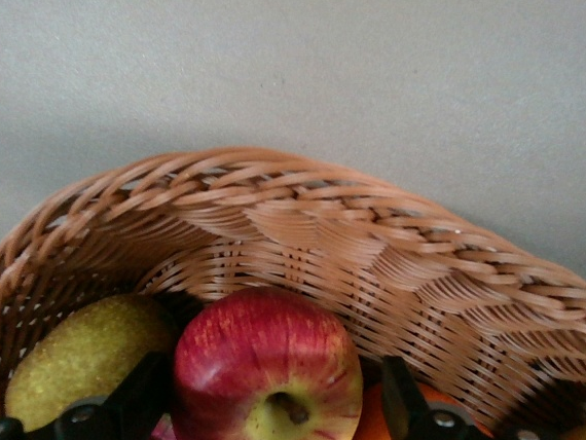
Estimate how far from the lens the apple at (x=266, y=379) is. (in mm)
Answer:
125 millimeters
What distance is the brownish-green fruit at (x=80, y=356) from the camera at? (in mm)
Answer:
137 millimeters
How far into the scene is the point at (x=184, y=70), counting from the camera? (in mm)
Answer:
183 millimeters
Distance, the apple at (x=266, y=379) to the brownish-green fruit at (x=80, y=356)? (in mm)
Answer:
66 millimeters
Tell me the distance between the point at (x=184, y=70) and the point at (x=173, y=224). (in mm)
Answer:
78 millimeters
Let me know the depth of the point at (x=48, y=333). (in mm)
Answer:
147 millimeters
What's the depth of the point at (x=503, y=131) in this frame? (in mm)
Answer:
172 millimeters
